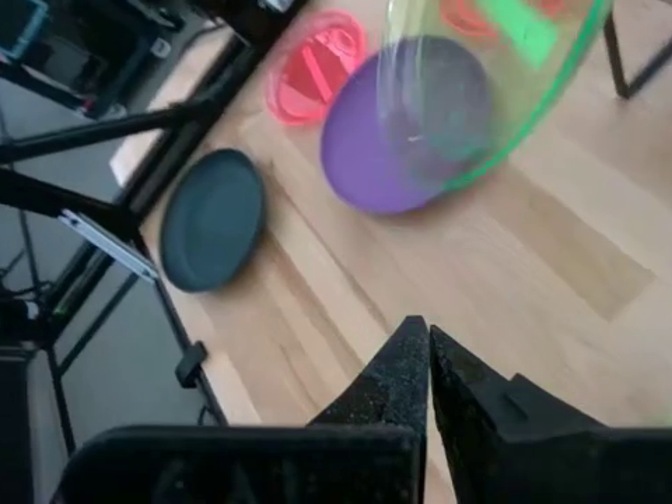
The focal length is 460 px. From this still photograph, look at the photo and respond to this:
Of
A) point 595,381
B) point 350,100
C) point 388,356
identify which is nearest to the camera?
point 388,356

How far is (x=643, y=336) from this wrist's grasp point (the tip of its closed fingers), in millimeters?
293

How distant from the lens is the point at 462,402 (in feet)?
0.233

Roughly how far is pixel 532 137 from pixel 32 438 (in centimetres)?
285.1

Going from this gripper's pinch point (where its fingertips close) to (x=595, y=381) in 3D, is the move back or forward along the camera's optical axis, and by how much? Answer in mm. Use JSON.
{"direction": "forward", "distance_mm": 216}

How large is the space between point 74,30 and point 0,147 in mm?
2308

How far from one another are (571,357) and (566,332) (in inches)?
0.78

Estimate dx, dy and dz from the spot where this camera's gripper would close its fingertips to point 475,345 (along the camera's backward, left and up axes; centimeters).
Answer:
(-27.7, -10.1, -6.2)

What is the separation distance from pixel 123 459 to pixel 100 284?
826 millimetres

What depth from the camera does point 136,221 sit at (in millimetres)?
731

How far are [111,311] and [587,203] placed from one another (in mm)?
2368

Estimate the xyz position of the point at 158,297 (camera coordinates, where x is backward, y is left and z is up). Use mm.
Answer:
(-667, 249, -65)

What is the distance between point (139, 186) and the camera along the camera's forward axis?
73.4cm

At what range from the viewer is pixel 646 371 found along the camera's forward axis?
306 millimetres

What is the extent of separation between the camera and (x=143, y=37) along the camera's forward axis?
2.539 meters

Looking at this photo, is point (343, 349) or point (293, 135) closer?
point (343, 349)

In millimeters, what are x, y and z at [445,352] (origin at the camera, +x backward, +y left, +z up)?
(-85, -21, -19)

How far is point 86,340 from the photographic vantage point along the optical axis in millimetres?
2387

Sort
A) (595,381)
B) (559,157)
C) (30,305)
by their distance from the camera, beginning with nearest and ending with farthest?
1. (595,381)
2. (559,157)
3. (30,305)

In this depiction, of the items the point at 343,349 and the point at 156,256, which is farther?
the point at 156,256

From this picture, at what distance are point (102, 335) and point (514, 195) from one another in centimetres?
234.8

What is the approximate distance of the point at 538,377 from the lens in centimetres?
34.8

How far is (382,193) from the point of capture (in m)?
0.465

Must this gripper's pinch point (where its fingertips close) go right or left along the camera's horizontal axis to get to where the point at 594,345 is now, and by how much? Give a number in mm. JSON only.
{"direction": "right", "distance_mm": 177}

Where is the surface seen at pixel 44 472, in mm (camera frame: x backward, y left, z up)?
(-2304, 1403, -1066)

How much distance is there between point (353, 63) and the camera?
1.792ft

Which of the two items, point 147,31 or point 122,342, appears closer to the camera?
point 122,342
